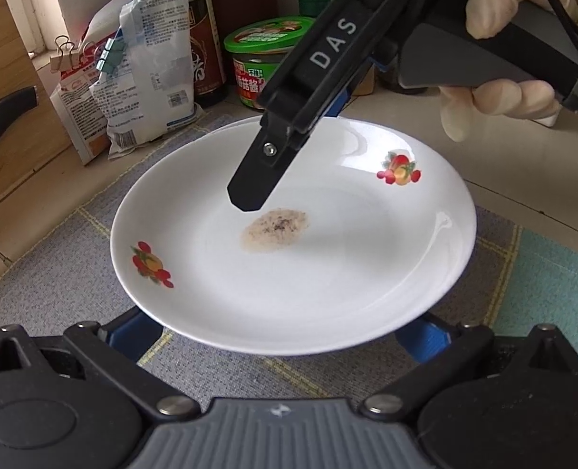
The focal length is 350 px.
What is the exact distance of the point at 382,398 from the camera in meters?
0.063

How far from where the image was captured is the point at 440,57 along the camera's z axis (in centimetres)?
14.1

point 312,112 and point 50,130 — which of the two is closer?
point 312,112

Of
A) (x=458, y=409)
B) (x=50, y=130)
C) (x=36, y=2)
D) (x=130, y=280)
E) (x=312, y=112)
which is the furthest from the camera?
(x=36, y=2)

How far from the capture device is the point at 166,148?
321mm

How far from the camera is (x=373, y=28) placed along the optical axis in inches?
3.82

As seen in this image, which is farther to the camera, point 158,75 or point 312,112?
point 158,75

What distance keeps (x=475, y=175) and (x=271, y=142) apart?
0.702 feet

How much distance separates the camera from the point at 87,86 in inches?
11.71

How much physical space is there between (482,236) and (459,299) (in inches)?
2.28

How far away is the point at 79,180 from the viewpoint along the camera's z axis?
30.9cm

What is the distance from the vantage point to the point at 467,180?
0.265 meters

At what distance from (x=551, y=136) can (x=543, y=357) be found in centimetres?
35.0

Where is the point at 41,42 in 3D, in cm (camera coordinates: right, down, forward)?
(-33.4, -25.4, 33.6)

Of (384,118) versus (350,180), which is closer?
(350,180)

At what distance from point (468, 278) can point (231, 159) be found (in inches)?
6.49

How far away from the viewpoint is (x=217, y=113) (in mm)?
352

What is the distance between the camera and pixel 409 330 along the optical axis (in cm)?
11.7

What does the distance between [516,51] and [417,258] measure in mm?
112

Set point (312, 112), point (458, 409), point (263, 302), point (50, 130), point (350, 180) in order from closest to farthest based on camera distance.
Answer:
point (458, 409), point (312, 112), point (263, 302), point (350, 180), point (50, 130)

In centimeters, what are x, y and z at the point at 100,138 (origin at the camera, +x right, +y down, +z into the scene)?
(-19.6, -9.8, 32.0)

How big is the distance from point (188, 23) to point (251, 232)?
0.781 feet

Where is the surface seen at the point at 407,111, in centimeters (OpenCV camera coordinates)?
(12.4, -12.7, 34.0)
